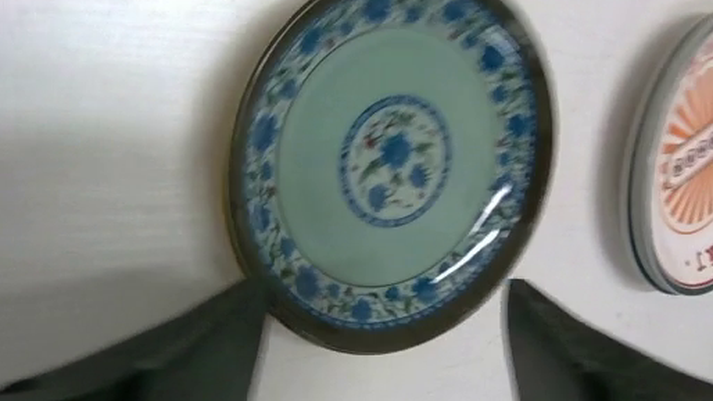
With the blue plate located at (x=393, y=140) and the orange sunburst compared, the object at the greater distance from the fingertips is the orange sunburst.
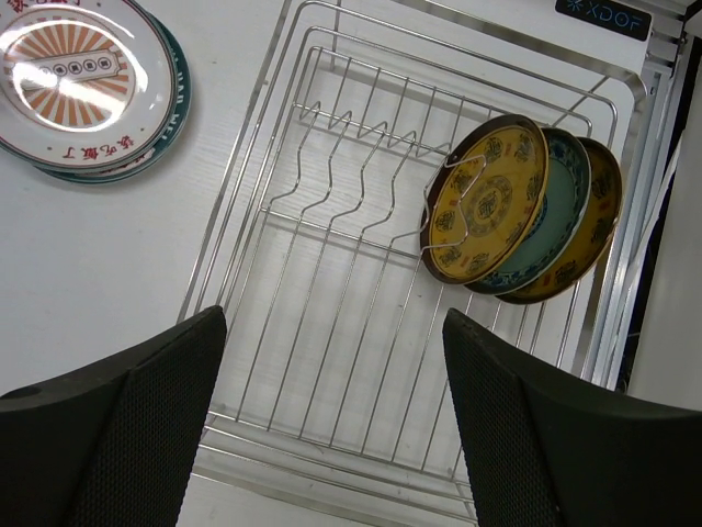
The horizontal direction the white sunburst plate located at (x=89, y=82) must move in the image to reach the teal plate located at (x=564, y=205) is right.
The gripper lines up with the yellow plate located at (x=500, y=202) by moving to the right.
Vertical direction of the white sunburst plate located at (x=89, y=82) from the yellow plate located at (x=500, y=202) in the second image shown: up
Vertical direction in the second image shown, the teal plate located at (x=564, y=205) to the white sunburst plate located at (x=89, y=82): up.
